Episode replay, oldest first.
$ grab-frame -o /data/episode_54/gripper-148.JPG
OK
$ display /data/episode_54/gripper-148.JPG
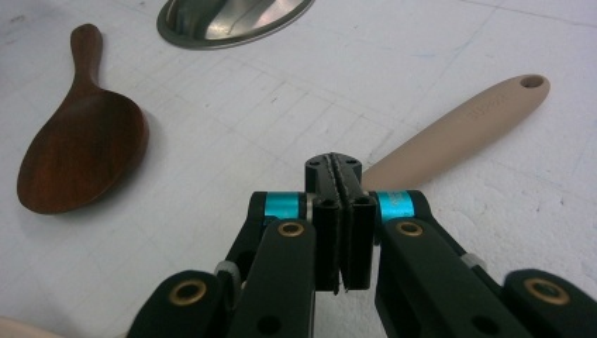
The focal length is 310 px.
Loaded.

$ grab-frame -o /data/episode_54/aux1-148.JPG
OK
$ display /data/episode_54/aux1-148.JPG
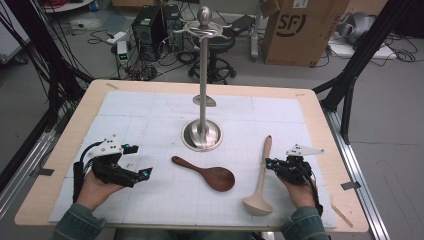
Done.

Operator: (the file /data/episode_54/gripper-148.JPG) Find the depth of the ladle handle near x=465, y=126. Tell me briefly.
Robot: Depth: 5.2 inches.
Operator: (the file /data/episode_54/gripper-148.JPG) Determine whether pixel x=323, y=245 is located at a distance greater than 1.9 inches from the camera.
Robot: yes
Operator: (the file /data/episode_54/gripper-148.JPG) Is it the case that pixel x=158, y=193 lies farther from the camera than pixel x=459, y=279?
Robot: yes
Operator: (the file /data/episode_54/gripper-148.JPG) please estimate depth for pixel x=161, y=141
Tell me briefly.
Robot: About 7.3 inches from the camera.
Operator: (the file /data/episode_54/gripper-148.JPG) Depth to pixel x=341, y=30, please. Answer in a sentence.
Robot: I'd estimate 8.7 inches.
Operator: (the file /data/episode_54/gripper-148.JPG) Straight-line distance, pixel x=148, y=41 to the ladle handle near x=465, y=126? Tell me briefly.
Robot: Close to 10.0 inches.
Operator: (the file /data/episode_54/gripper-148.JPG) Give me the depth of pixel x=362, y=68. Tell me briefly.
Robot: Roughly 7.5 inches.
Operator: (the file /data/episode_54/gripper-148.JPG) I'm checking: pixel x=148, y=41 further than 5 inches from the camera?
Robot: yes
